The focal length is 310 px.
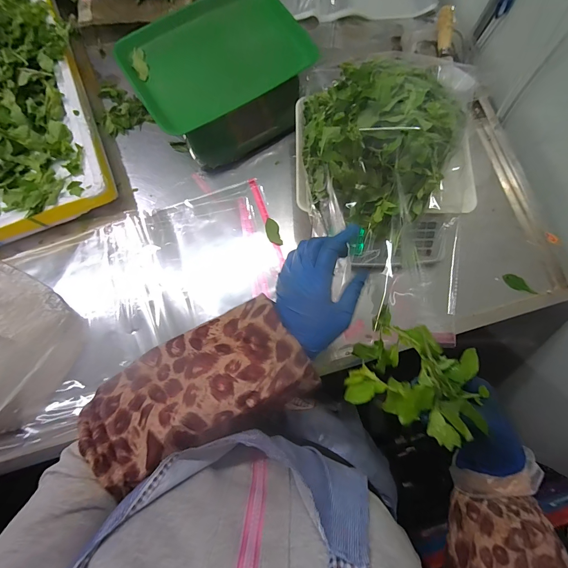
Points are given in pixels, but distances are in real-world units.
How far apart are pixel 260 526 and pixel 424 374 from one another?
0.192m

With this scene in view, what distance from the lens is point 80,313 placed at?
0.546 metres

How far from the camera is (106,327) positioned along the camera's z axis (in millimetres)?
525

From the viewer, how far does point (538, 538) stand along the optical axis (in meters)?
0.283

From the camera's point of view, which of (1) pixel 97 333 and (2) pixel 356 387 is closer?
(2) pixel 356 387

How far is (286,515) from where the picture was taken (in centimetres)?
22.7

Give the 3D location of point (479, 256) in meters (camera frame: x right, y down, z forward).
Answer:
(0.369, -0.054, 0.560)

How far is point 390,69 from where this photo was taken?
400 millimetres

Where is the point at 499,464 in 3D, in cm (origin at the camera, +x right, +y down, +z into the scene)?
(22.2, 18.4, 31.4)

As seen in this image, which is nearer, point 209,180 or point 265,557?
point 265,557

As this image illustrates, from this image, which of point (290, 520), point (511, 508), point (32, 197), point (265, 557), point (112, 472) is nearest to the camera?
point (265, 557)

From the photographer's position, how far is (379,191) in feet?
1.385

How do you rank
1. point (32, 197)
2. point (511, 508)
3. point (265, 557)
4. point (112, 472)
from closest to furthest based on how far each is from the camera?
point (265, 557) < point (112, 472) < point (511, 508) < point (32, 197)

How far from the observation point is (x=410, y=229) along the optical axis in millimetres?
447

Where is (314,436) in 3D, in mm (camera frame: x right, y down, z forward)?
(38, 187, 384)

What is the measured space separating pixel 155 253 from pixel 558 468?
40.63 inches

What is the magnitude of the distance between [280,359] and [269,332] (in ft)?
0.091

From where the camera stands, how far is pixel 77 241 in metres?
0.559

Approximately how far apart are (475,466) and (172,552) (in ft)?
0.996

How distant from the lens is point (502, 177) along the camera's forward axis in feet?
1.907

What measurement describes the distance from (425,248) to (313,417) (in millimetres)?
327

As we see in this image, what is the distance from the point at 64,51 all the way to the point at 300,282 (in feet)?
2.105

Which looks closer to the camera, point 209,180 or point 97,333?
point 97,333
